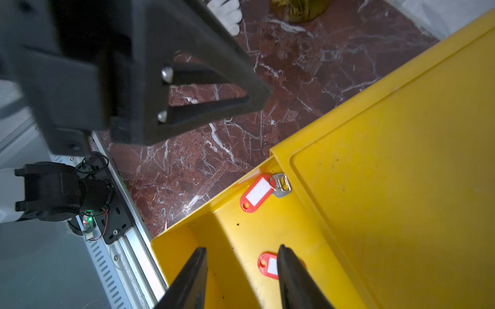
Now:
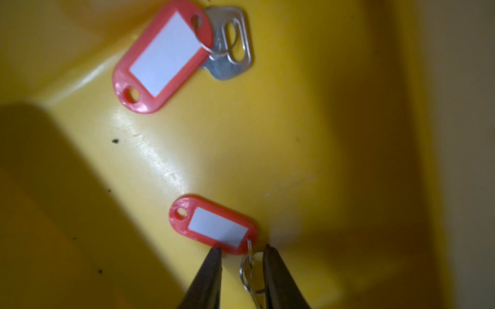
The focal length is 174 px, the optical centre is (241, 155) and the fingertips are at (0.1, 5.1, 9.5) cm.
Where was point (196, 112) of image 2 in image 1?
[269, 211]
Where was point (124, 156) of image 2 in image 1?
[240, 231]
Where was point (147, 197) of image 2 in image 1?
[248, 252]
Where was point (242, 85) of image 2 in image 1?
[287, 199]
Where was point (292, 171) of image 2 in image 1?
[319, 239]
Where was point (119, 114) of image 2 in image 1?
[240, 213]
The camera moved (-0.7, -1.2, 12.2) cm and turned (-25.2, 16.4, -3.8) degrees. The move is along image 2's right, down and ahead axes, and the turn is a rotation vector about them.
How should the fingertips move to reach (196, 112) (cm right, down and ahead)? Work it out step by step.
In image 1: (269, 211)
Lens distortion: small
With the camera's turn undone = (269, 211) rotated by (25.2, -16.4, 3.8) degrees = (217, 132)
Parallax in x = 217 - 196 = 21 px
Pixels from centre = 217 - 241 = -24 px
Depth = (focal length * move right - pixels from centre * move ahead) / parallax = (174 * (-0.7) - (-24) * 12.2) / 21 = (-121.8 - (-292.8)) / 21 = 171 / 21 = 8.1 cm
Right of the camera = (x - centre x) * depth / focal length = (196 - 241) * 8.1 / 174 = -2.1 cm
Down from the camera = (y - centre y) * depth / focal length = (112 - 155) * 8.1 / 174 = -2.0 cm
Offset = (right, down, depth) - fingertips = (-2.1, -2.0, 8.1) - (0.1, 5.1, 9.5) = (-2.2, -7.1, -1.4) cm
Between the fingers? no
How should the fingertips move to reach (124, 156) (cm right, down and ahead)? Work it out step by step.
In image 1: (240, 231)
Lens distortion: small
With the camera's turn undone = (240, 231) rotated by (25.2, -16.4, 3.8) degrees = (188, 149)
Parallax in x = 188 - 124 = 64 px
Pixels from centre = 188 - 241 = -53 px
Depth = (focal length * move right - pixels from centre * move ahead) / parallax = (174 * (-0.7) - (-53) * 12.2) / 64 = (-121.8 - (-646.6)) / 64 = 524.8 / 64 = 8.2 cm
Right of the camera = (x - centre x) * depth / focal length = (124 - 241) * 8.2 / 174 = -5.5 cm
Down from the camera = (y - centre y) * depth / focal length = (156 - 155) * 8.2 / 174 = 0.0 cm
Offset = (right, down, depth) - fingertips = (-5.5, 0.0, 8.2) - (0.1, 5.1, 9.5) = (-5.6, -5.1, -1.3) cm
Between the fingers? no
